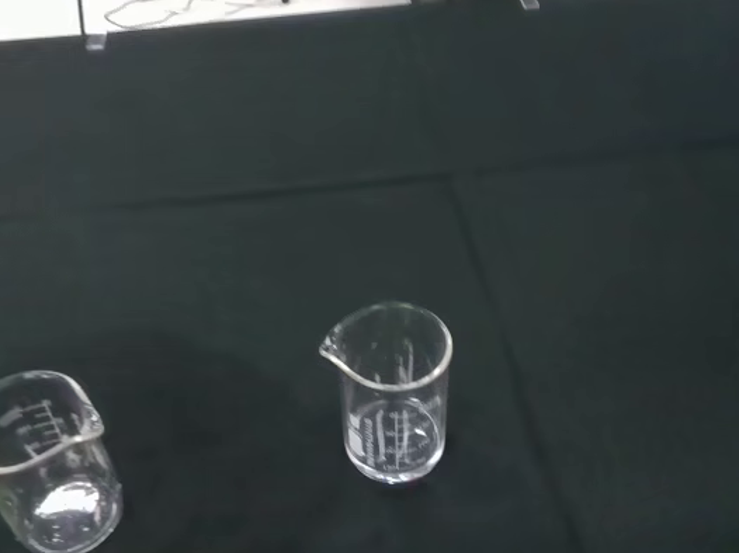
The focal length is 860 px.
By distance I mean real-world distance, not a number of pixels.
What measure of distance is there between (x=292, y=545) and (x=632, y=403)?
24.2 cm

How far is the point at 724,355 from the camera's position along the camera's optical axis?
1.984 ft

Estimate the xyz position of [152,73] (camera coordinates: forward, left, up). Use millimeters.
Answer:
(917, 231, 217)

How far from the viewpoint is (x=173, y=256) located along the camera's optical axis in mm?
698

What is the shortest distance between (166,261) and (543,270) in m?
0.301

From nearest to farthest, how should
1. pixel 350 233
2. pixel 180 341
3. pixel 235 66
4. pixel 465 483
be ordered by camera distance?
pixel 465 483 → pixel 180 341 → pixel 350 233 → pixel 235 66

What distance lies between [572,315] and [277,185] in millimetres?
287

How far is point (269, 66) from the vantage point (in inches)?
36.34

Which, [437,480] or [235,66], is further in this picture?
[235,66]

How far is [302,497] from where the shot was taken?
527mm

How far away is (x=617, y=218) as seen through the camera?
2.360 ft

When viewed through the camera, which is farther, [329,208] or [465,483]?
[329,208]

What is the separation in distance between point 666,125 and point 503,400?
380 mm

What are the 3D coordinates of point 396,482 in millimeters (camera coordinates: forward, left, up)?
(532, -17, -128)

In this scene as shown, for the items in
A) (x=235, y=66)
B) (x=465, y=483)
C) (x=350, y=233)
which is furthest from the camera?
(x=235, y=66)

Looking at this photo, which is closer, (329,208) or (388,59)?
(329,208)

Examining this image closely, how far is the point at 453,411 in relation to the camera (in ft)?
1.880

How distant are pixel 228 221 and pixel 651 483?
1.295ft

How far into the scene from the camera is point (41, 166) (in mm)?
796

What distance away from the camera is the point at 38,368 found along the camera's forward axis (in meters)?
0.613

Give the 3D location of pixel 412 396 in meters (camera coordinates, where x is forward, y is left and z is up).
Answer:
(0.476, -0.024, -0.067)

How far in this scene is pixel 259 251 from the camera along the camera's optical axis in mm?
699

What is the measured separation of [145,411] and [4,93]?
1.568 ft
